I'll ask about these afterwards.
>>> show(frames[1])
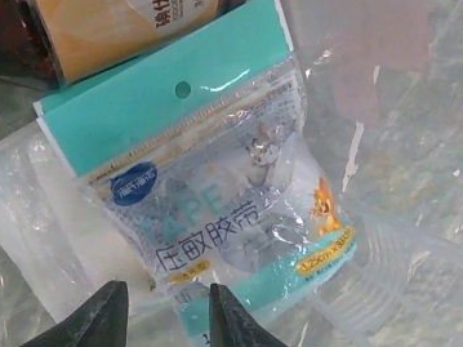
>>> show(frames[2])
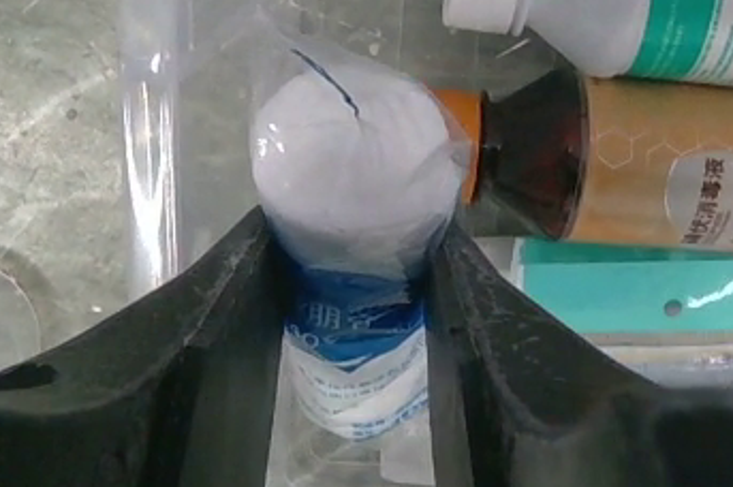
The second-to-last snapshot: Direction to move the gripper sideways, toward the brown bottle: left.
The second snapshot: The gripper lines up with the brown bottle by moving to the right.
